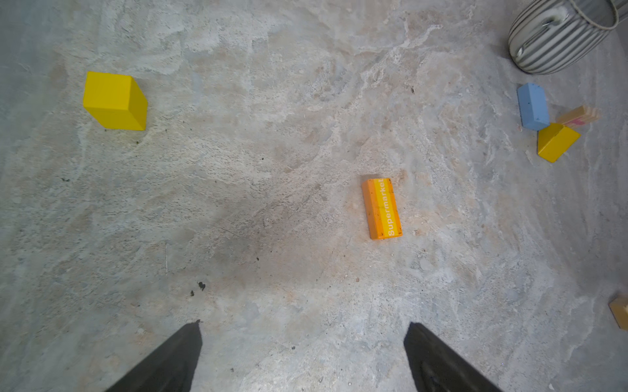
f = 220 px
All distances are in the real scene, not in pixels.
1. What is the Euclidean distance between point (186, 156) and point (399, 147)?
That's roughly 23.2 cm.
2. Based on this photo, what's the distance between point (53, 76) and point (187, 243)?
Approximately 18.3 cm.
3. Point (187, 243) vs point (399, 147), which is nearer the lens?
Point (187, 243) is closer to the camera.
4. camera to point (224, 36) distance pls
Approximately 24.0 cm.
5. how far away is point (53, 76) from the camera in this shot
It's about 19.3 cm away.
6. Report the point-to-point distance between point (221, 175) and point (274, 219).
Estimated: 6.3 cm.
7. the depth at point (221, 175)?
It's roughly 20.7 cm from the lens.
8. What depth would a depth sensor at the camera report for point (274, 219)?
It's about 21.0 cm away.
